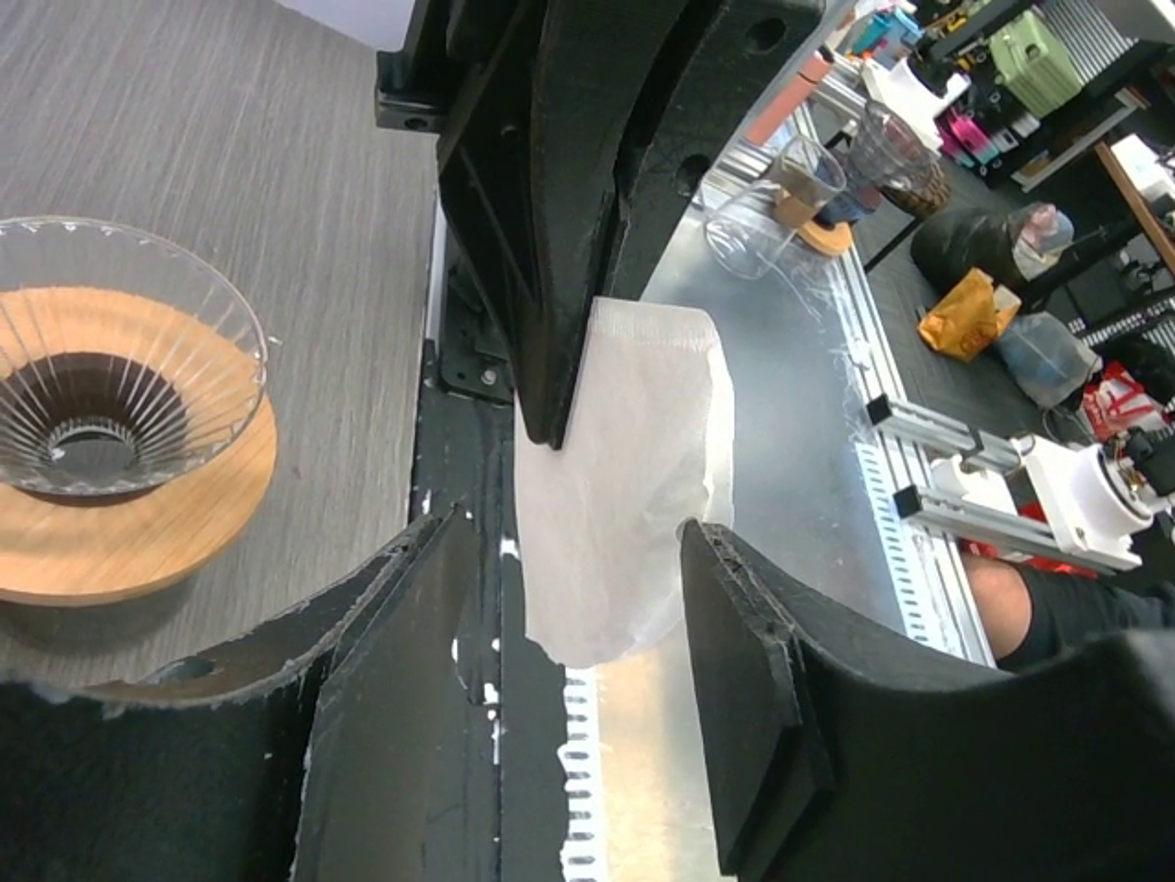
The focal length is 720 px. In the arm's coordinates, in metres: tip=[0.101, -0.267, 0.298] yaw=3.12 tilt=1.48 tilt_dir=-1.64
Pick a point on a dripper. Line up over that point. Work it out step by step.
Dripper: at (193, 304)
Spot straight below the gripper: (301, 763)
Gap right in the image ≈ -0.094 m
Gap up in the image ≈ 0.109 m
Image right, in the arm's axes = (cos(yaw), sin(yaw)) = (cos(3.12), sin(3.12)) = (-1.000, 0.022)
Image up, in the arm's axes = (-sin(yaw), cos(yaw)) = (-0.022, -1.000)
Move = gap right × image right + gap up × image up = -0.094 × (-1.000, 0.022) + 0.109 × (-0.022, -1.000) = (0.092, -0.111) m
Target = tip + move = (0.101, -0.267) + (0.092, -0.111) = (0.193, -0.378) m
Distance to move = √(0.092² + (-0.111)²) = 0.144 m
Lined up to begin with (within 0.02 m)? 0.144 ≥ 0.02, so no
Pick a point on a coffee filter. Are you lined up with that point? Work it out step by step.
Coffee filter: at (615, 462)
Spot straight below the gripper: (301, 763)
Gap right in the image ≈ 0.015 m
Gap up in the image ≈ 0.026 m
Image right, in the arm's axes = (cos(yaw), sin(yaw)) = (cos(3.12), sin(3.12)) = (-1.000, 0.022)
Image up, in the arm's axes = (-sin(yaw), cos(yaw)) = (-0.022, -1.000)
Move = gap right × image right + gap up × image up = 0.015 × (-1.000, 0.022) + 0.026 × (-0.022, -1.000) = (-0.016, -0.026) m
Target = tip + move = (0.101, -0.267) + (-0.016, -0.026) = (0.085, -0.293) m
Distance to move = √((-0.016)² + (-0.026)²) = 0.031 m
Lined up (within 0.02 m)? 0.031 ≥ 0.02, so no
